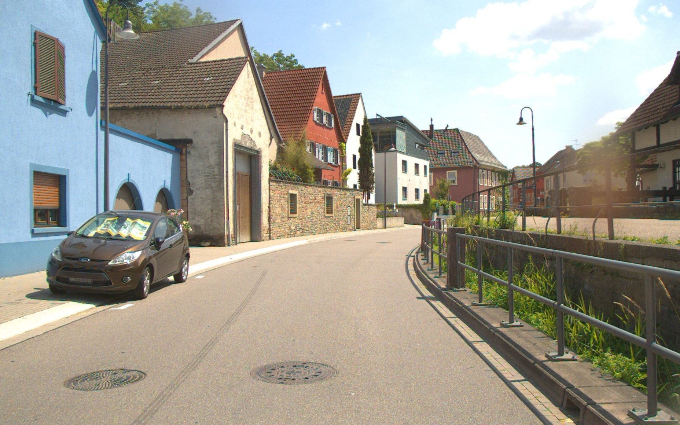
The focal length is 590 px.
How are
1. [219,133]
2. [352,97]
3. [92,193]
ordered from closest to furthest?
[92,193] < [219,133] < [352,97]

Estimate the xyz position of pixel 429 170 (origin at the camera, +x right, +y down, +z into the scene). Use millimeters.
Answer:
(11395, -5110, 75384)

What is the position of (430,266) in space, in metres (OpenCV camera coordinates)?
(2.39, 1.37, 15.67)

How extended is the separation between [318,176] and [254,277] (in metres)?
25.9

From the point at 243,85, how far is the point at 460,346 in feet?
71.6

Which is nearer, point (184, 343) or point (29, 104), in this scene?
point (184, 343)

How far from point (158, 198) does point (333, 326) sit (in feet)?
52.7

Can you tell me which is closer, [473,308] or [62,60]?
[473,308]

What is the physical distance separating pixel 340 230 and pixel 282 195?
369 inches

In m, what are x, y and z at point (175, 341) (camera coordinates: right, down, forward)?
(-1.94, 1.45, 7.02)

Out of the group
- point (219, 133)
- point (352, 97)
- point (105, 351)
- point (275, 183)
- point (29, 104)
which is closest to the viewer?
point (105, 351)

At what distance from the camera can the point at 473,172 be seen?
7840 cm

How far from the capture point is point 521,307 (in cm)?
892

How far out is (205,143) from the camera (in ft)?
80.0

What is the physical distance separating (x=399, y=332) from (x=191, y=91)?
20096 mm

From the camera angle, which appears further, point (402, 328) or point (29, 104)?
point (29, 104)

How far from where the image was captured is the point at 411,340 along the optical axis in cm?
720

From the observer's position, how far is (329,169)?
130 feet

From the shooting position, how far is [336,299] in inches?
419

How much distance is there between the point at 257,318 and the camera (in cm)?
879

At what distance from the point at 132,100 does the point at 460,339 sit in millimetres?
21241

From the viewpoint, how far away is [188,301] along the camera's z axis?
33.9 ft

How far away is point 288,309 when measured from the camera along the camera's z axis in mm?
9543
